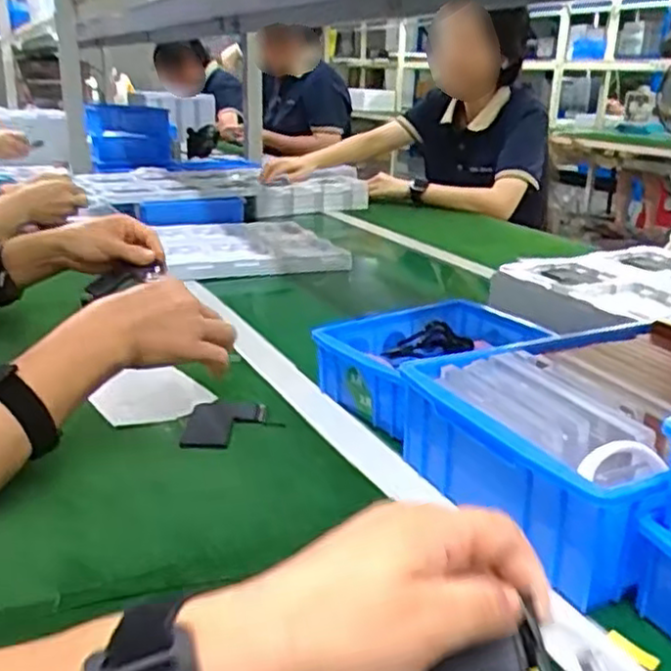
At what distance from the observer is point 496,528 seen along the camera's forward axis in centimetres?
26.7

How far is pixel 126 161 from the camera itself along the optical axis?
190.6 cm

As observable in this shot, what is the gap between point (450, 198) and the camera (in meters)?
1.68

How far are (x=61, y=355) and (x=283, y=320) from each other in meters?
0.68

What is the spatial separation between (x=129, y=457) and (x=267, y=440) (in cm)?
10.8

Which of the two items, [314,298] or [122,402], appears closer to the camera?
[122,402]

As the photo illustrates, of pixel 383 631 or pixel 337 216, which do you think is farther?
pixel 337 216

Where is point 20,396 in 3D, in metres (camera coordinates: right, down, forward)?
(-0.210, 0.041, 0.474)

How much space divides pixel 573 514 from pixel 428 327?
1.090 feet

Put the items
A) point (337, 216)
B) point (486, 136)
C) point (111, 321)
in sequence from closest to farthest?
point (111, 321) → point (337, 216) → point (486, 136)

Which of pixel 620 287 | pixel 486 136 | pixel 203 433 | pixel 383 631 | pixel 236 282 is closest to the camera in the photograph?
pixel 383 631

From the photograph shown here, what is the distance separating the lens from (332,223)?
5.396 ft

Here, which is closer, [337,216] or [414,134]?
[337,216]

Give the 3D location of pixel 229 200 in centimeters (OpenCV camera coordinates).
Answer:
(-21.2, -27.0, 141.9)

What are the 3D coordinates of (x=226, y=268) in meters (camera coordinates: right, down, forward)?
(-0.164, -0.101, 1.069)

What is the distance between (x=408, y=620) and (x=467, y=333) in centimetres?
54.7

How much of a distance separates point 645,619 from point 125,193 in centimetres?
121.1

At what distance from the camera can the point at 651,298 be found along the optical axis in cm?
80.8

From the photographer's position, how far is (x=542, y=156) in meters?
1.65

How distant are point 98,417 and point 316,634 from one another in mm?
441

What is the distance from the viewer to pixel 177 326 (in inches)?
22.06

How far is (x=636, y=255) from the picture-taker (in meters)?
0.96

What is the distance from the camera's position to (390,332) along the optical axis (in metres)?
0.72
